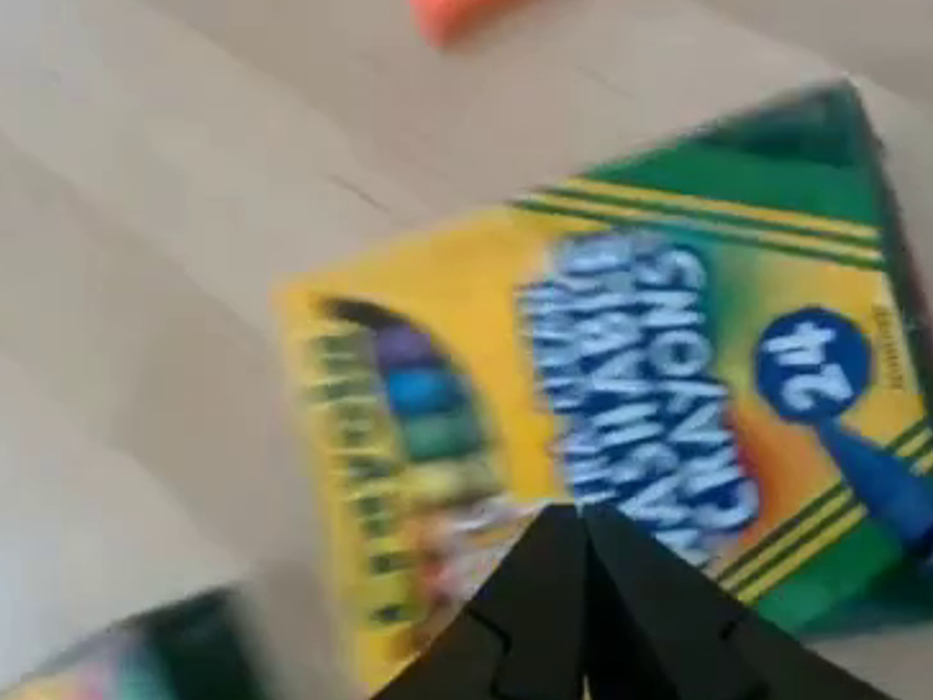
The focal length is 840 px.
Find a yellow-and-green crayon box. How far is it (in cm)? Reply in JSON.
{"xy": [634, 344], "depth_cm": 12.3}
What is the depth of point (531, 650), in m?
0.07
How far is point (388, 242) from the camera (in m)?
0.17
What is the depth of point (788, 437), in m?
0.12
